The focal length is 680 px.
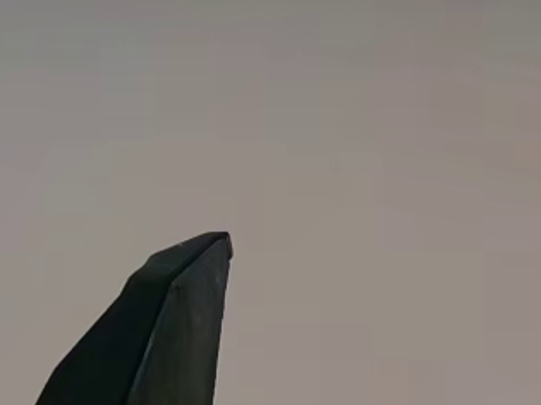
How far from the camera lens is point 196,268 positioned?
0.107m

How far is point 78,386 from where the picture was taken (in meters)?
0.081

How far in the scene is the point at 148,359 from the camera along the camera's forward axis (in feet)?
0.281

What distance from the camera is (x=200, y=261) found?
10.9 centimetres
